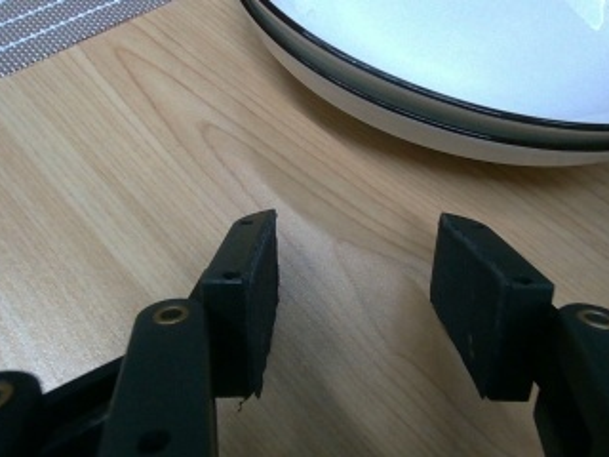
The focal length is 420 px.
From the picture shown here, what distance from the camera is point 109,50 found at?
0.151 meters

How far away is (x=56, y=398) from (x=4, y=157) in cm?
9.8

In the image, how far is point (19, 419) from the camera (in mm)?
50

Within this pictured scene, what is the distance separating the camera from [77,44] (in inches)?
5.98

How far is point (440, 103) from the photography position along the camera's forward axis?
93 millimetres

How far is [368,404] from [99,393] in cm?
6.0

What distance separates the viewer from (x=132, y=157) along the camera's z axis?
0.421 feet

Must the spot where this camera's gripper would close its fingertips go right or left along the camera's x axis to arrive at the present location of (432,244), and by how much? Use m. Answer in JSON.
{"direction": "right", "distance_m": 0.026}

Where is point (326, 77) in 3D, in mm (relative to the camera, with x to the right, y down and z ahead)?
(6, -39, 105)

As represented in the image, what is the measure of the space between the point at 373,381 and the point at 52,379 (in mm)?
75

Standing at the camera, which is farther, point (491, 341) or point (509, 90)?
point (509, 90)

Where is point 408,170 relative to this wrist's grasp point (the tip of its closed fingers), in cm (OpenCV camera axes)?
(2.2, -2.5, 2.0)

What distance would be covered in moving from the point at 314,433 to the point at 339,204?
0.204 ft

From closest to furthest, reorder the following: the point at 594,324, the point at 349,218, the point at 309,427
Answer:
the point at 594,324 → the point at 309,427 → the point at 349,218

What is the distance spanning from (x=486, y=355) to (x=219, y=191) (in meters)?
0.084

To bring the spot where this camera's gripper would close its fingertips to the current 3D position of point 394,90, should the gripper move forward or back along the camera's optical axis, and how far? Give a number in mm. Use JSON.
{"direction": "back", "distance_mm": 17}

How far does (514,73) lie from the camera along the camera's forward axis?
5.73 inches

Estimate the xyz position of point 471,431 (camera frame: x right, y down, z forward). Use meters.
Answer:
(0.039, 0.048, 0.095)

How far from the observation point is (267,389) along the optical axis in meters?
0.098

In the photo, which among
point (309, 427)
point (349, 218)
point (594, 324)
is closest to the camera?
point (594, 324)

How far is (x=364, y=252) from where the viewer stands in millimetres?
117

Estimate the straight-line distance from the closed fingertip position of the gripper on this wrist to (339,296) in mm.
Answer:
12

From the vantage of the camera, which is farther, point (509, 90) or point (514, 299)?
point (509, 90)

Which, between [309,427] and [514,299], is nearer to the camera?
[514,299]

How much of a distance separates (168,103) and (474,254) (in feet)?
0.363

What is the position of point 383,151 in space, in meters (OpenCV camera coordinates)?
(0.026, -0.025, 0.136)

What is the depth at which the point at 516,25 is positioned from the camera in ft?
0.521
